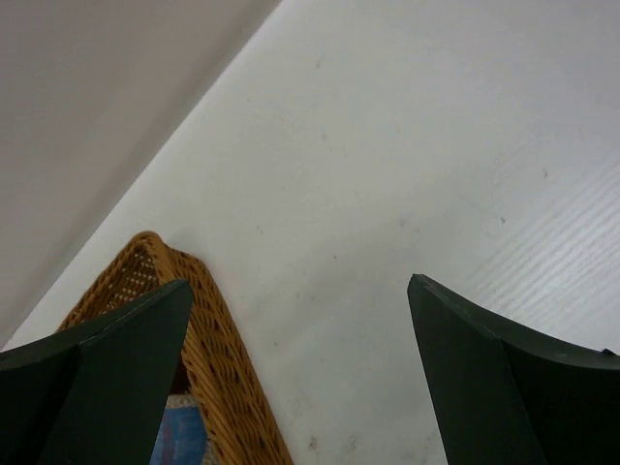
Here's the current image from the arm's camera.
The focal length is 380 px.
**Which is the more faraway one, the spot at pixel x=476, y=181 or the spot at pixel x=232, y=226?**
the spot at pixel x=232, y=226

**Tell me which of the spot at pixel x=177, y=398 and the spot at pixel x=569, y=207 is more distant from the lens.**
the spot at pixel x=177, y=398

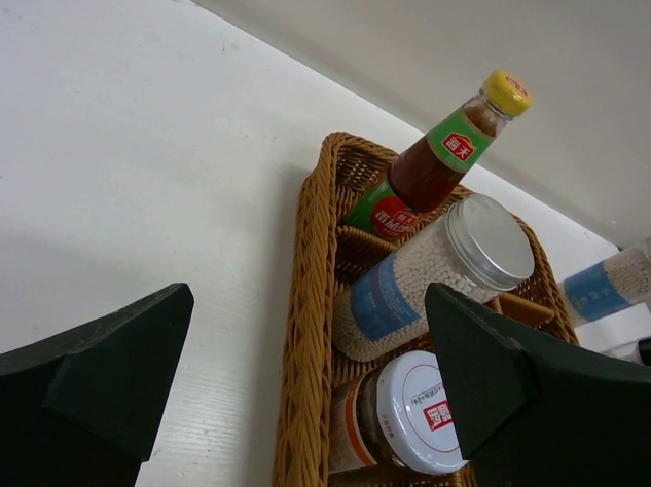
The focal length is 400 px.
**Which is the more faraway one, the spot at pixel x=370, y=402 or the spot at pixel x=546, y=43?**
the spot at pixel x=546, y=43

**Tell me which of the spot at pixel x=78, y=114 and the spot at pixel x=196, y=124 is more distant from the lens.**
the spot at pixel x=196, y=124

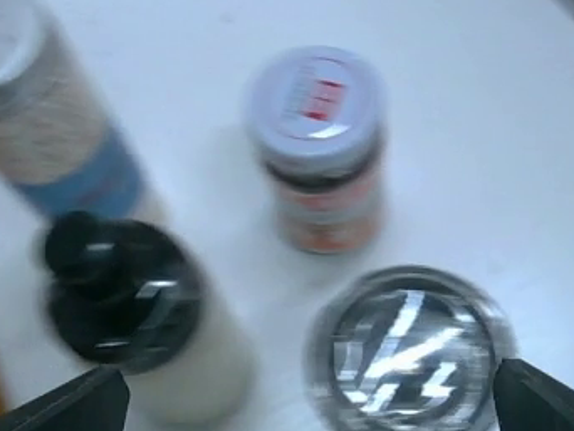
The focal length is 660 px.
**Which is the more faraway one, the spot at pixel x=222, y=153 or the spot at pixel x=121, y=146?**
the spot at pixel x=222, y=153

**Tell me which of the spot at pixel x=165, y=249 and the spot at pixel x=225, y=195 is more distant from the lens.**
the spot at pixel x=225, y=195

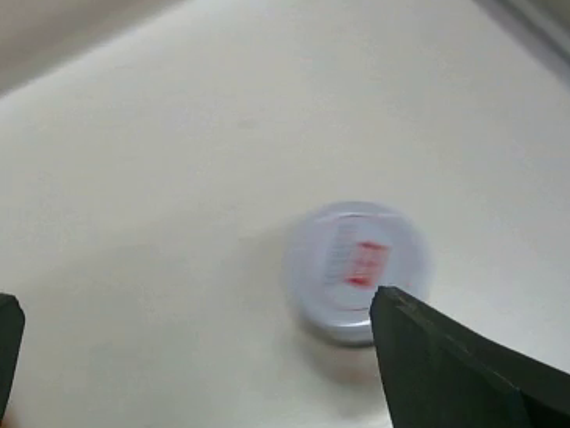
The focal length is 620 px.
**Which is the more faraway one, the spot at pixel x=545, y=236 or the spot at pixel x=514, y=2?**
the spot at pixel x=514, y=2

